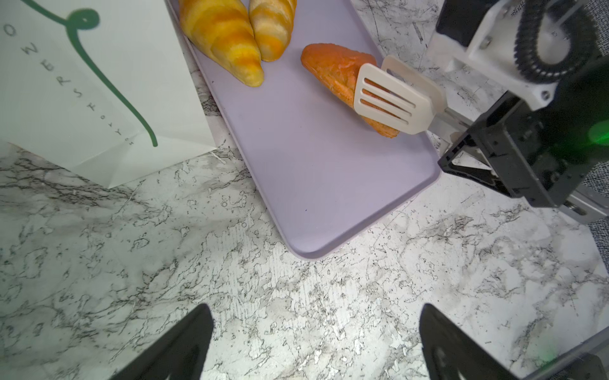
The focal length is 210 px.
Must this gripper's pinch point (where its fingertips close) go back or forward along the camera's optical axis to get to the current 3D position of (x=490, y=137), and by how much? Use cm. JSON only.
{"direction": "forward", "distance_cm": 4.9}

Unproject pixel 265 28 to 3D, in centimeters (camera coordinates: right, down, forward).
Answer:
(-6.2, -19.7, 27.1)

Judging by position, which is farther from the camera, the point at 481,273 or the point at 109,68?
the point at 481,273

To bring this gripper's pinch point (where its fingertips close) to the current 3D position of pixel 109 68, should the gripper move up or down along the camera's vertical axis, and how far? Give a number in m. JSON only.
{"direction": "up", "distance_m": 0.119}

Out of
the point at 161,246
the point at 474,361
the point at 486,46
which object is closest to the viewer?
the point at 474,361

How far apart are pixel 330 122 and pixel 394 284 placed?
0.220 meters

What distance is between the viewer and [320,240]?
25.8 cm

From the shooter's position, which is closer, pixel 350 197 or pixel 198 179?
pixel 198 179

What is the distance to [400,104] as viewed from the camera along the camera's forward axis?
23.0 centimetres

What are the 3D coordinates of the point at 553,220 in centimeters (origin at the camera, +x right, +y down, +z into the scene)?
(44.1, 4.5, 39.2)

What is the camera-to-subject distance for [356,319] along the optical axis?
251 millimetres

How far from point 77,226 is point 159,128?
0.121 metres

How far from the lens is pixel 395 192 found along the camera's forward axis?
0.998ft

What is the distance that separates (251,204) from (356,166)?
0.148m

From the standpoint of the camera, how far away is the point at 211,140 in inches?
9.01

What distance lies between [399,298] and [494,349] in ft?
0.526

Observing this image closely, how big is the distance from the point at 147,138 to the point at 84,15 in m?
0.097

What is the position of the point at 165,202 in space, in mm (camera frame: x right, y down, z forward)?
(-156, 8, 223)

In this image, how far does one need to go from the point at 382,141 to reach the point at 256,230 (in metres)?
0.214

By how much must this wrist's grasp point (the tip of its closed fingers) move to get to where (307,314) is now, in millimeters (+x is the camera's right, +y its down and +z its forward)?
(-6, 74, 143)

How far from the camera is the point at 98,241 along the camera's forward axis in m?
0.200

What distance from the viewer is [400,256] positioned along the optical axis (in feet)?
0.940

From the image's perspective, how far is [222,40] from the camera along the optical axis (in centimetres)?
24.6

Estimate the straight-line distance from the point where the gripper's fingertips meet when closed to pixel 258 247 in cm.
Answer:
15.7

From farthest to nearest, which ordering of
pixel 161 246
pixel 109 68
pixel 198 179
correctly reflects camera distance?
pixel 198 179, pixel 161 246, pixel 109 68

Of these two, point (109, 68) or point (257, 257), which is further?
point (257, 257)

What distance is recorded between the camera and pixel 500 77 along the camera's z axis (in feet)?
0.467
